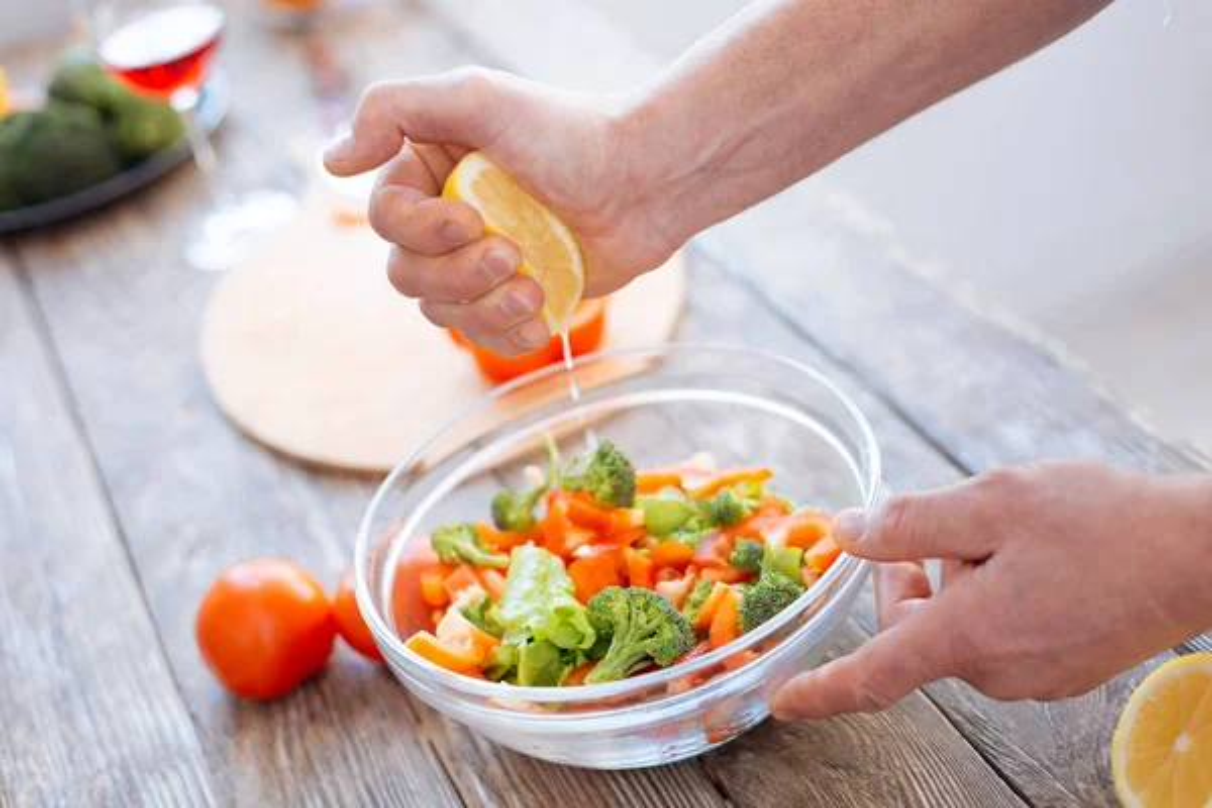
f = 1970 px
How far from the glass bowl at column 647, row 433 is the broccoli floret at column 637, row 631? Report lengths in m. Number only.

0.217

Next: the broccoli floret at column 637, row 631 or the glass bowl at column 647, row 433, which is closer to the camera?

broccoli floret

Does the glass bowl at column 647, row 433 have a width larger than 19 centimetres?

Yes.

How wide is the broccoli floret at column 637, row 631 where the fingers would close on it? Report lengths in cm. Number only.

3.7

